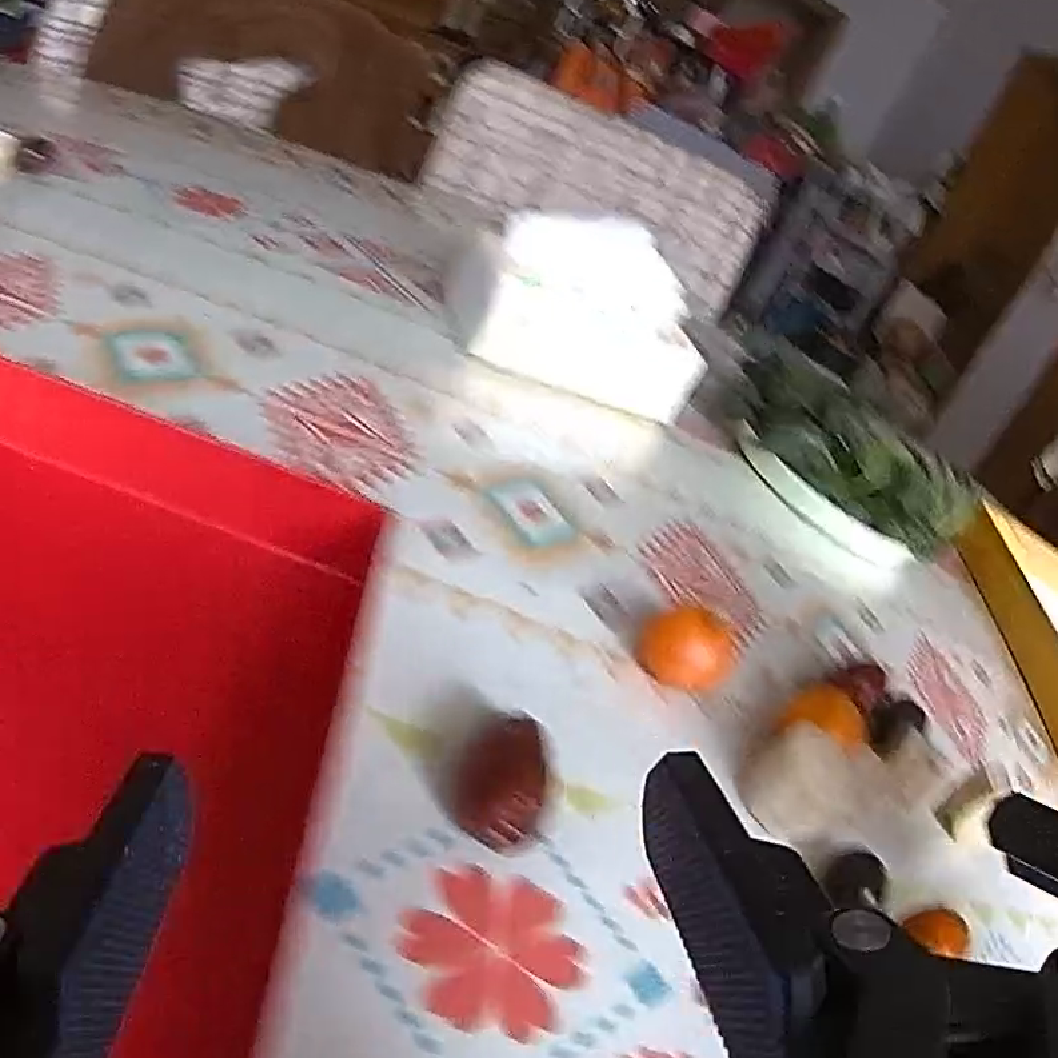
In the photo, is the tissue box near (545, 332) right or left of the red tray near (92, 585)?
Right.
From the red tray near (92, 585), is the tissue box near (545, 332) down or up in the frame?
Up.
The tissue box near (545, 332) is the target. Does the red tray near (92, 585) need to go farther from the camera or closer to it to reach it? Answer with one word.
Farther.
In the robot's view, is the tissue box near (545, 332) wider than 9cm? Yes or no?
No.
